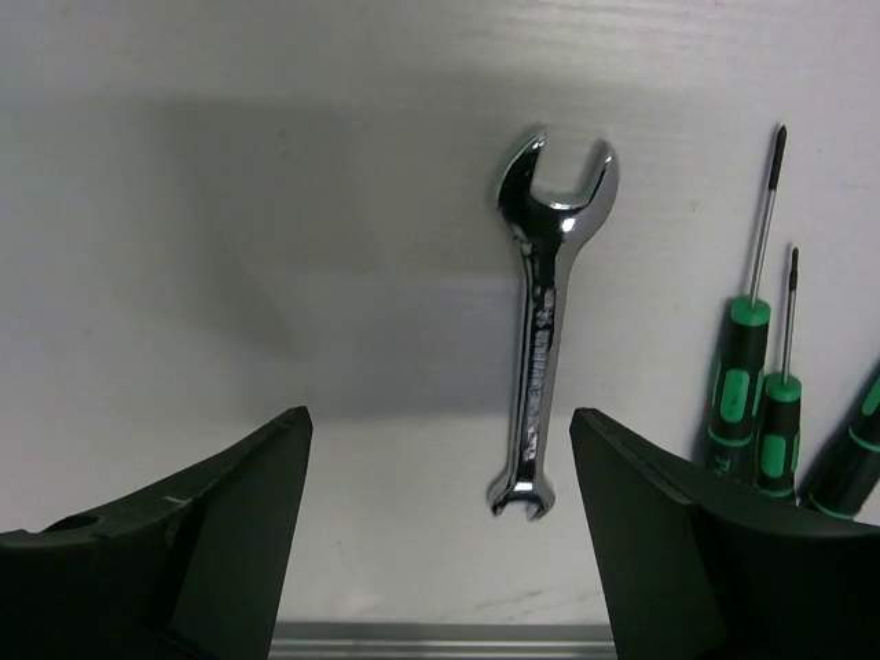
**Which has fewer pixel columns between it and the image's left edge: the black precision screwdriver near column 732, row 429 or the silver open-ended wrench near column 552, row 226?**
the silver open-ended wrench

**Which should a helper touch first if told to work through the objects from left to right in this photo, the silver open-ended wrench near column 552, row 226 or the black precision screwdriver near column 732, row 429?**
the silver open-ended wrench

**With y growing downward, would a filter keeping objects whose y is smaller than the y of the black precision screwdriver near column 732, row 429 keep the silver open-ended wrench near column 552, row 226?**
yes

